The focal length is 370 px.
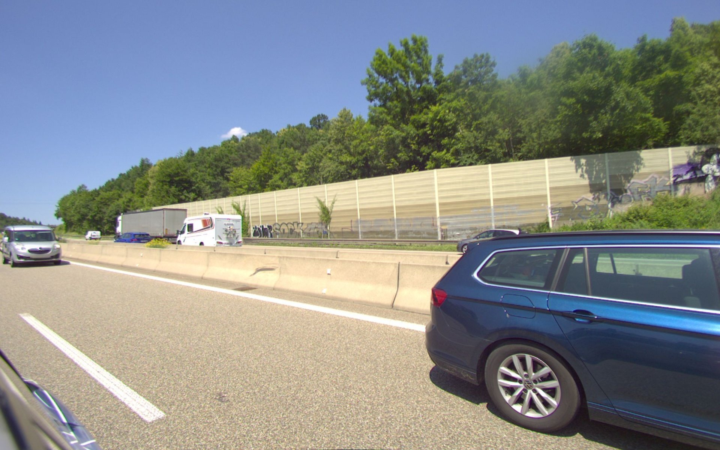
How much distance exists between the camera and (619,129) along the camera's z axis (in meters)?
27.1

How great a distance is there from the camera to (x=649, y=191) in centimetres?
2633

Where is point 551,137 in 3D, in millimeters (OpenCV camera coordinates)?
(14582, -6246, 27733)

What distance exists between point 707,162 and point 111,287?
35.0 m

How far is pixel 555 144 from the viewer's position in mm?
29104

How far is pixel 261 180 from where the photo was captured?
195ft

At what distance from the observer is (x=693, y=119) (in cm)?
2569

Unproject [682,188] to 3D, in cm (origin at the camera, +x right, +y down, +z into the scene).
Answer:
(2273, -241, 2594)

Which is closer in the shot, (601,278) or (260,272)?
(601,278)

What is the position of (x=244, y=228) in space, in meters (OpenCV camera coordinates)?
(-7.53, 0.34, 25.66)

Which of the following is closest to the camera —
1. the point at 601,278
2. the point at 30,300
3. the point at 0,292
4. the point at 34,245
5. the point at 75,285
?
the point at 601,278

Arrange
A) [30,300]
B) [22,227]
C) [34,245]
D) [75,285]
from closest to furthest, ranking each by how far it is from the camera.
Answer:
[30,300], [75,285], [34,245], [22,227]

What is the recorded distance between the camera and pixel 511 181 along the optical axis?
28047mm

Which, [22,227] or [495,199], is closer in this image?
[22,227]

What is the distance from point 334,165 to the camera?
38203mm

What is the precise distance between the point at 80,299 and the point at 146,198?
75.2 m

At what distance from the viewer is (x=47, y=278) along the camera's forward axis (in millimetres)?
12517

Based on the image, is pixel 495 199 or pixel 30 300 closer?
pixel 30 300

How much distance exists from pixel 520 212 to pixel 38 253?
29.1m

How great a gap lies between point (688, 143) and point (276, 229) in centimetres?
3687

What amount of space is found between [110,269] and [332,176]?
2531 cm

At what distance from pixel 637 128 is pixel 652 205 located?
5.47 meters

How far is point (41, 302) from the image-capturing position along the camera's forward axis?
26.3 ft
